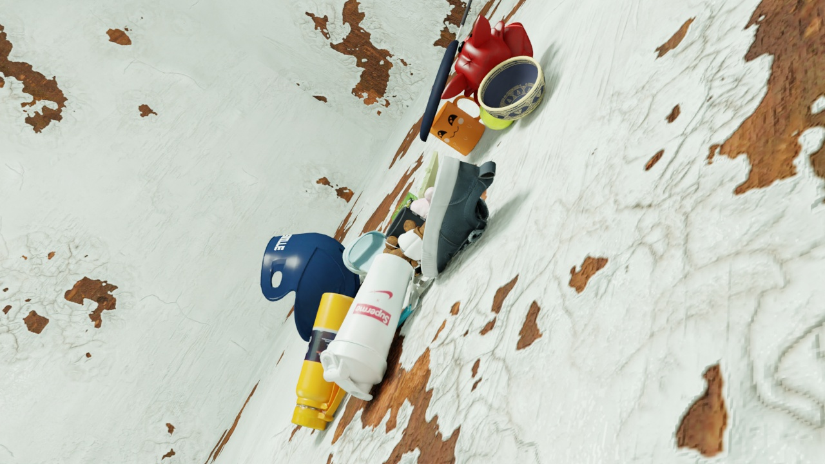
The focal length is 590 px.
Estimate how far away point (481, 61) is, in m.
1.01
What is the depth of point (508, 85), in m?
0.96
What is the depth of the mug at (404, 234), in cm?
110.7
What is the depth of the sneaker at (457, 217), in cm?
85.7
